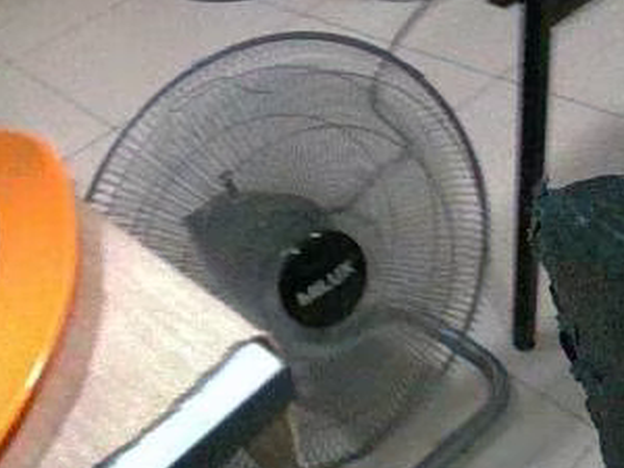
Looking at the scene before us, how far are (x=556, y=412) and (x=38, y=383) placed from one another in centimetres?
82.7

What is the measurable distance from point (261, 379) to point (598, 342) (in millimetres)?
172

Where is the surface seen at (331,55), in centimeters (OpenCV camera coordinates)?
(1.8, -16.6, 78.4)

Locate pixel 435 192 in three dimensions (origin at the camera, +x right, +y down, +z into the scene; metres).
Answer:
(0.122, -0.043, 0.871)

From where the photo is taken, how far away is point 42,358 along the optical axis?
0.250m

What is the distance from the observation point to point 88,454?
0.243 m

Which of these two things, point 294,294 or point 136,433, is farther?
point 294,294

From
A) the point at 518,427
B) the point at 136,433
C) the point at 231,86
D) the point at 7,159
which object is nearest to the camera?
the point at 136,433

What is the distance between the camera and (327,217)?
799 mm

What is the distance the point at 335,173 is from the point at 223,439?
2.002ft

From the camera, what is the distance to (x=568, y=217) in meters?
0.098

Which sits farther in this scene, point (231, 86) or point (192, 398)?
point (231, 86)

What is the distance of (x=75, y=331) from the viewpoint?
273mm

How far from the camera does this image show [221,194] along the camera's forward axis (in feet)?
2.659

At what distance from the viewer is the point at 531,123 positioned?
0.838 metres

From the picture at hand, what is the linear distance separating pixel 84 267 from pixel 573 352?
22.3cm

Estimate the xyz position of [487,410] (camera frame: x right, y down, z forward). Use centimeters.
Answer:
(19.0, 19.2, 99.2)

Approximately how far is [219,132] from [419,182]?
0.695 ft

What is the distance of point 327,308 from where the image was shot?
0.779m

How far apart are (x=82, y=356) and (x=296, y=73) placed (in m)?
0.551

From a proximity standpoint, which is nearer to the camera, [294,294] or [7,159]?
[7,159]

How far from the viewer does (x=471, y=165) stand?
867mm

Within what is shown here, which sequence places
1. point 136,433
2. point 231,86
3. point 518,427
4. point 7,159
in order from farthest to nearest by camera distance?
point 518,427 → point 231,86 → point 7,159 → point 136,433
